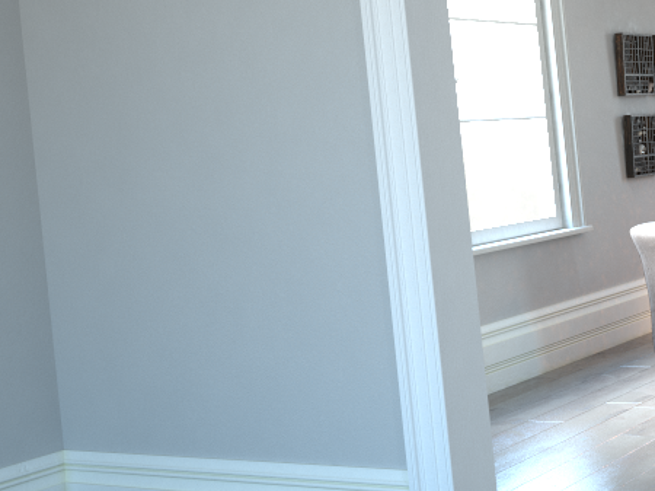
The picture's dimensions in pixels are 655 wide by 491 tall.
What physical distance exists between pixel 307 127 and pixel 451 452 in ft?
3.42

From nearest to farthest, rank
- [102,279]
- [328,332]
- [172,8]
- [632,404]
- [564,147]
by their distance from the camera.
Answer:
1. [328,332]
2. [172,8]
3. [102,279]
4. [632,404]
5. [564,147]

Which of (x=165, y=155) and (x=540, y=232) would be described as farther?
(x=540, y=232)

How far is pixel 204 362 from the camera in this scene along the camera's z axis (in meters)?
4.24

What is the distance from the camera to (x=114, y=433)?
4.54 m

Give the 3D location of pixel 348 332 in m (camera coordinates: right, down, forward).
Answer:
(0.06, 0.26, 3.86)

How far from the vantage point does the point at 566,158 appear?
7722mm

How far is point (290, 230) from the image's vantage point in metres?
3.96

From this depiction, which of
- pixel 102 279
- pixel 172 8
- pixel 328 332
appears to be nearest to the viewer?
pixel 328 332

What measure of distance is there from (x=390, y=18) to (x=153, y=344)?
144 centimetres

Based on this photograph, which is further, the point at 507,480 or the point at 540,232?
the point at 540,232

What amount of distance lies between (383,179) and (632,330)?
16.3 feet

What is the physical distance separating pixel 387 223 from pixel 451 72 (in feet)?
1.63

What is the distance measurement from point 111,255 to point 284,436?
3.00 feet

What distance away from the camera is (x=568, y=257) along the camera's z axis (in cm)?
770

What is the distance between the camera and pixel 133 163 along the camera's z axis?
4.35 metres

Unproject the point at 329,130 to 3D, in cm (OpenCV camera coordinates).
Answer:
(1, -34, 382)

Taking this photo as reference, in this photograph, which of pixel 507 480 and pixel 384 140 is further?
pixel 507 480

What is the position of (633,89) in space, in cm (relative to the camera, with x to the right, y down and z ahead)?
(204, -103, 843)

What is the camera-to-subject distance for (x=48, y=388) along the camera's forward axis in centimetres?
467

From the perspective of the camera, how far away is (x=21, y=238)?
4.61m

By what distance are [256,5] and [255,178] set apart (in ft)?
1.75

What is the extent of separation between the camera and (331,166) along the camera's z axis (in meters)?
3.83
